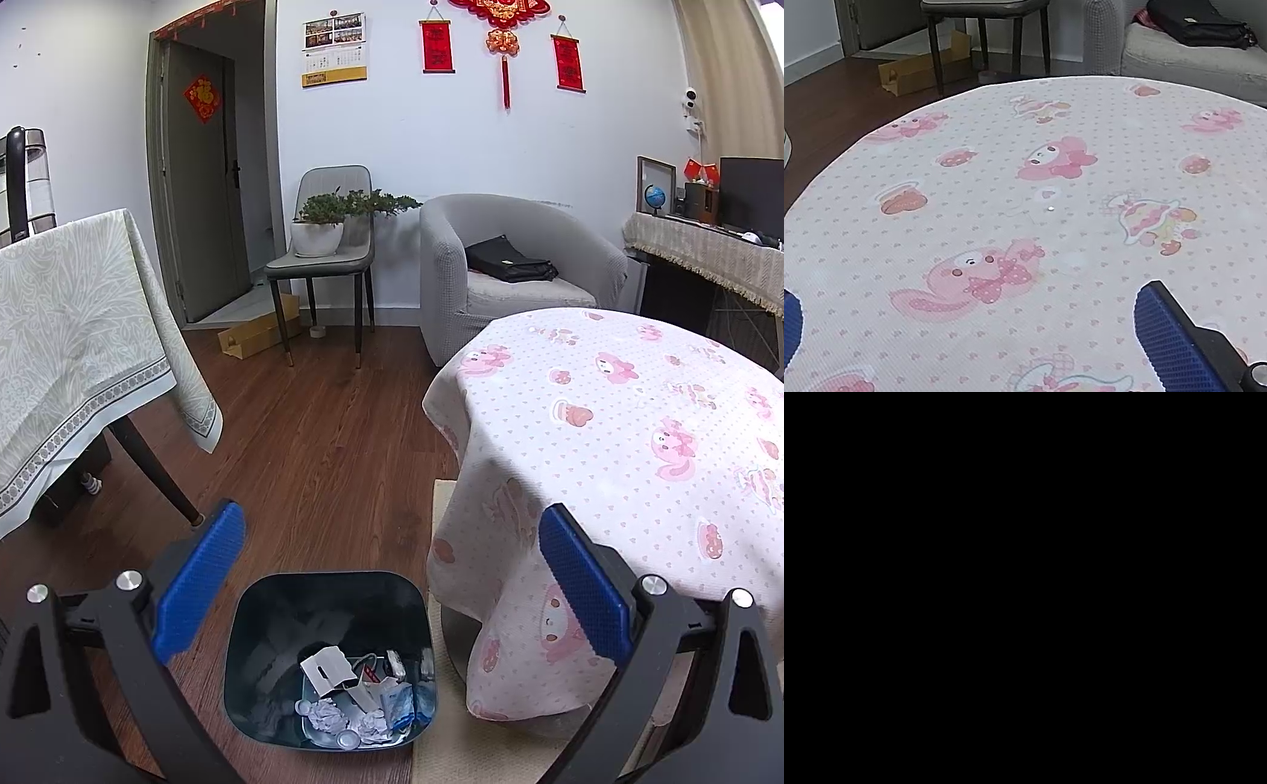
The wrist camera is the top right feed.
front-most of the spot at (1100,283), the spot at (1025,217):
the spot at (1100,283)
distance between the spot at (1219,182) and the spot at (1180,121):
10 centimetres
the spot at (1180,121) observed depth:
37 centimetres
